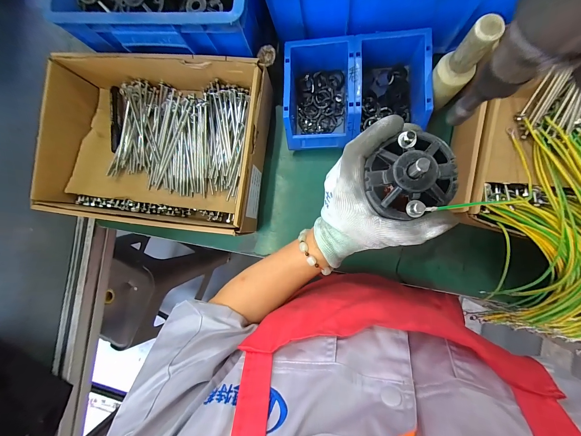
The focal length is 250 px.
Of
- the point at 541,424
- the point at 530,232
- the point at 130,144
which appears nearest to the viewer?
the point at 541,424

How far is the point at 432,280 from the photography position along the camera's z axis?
406 millimetres

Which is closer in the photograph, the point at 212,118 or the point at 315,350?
the point at 315,350

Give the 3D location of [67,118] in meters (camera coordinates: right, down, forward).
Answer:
(-0.392, -0.175, 0.434)

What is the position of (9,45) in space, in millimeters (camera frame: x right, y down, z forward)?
(-769, -472, 675)

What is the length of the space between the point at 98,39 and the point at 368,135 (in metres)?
0.462

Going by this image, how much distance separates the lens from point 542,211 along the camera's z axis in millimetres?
310

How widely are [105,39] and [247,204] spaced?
1.131ft

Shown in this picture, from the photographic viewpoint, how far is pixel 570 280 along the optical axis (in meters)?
0.312

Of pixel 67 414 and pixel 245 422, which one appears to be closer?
pixel 245 422

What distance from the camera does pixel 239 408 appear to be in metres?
0.178

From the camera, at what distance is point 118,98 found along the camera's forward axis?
470 mm

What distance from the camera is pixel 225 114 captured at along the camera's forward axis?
415 mm

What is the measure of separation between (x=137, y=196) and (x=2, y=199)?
0.575 meters

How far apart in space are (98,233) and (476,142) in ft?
2.259

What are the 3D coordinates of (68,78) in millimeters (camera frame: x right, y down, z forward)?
(-388, -243, 432)

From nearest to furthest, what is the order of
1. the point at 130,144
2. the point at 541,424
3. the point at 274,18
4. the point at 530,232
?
1. the point at 541,424
2. the point at 530,232
3. the point at 274,18
4. the point at 130,144

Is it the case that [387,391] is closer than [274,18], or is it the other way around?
[387,391]

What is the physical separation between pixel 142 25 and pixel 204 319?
15.98 inches

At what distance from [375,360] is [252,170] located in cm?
28.8

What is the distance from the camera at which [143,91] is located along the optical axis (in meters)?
0.449

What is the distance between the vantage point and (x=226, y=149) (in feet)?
1.345

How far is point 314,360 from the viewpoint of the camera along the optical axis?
0.206m
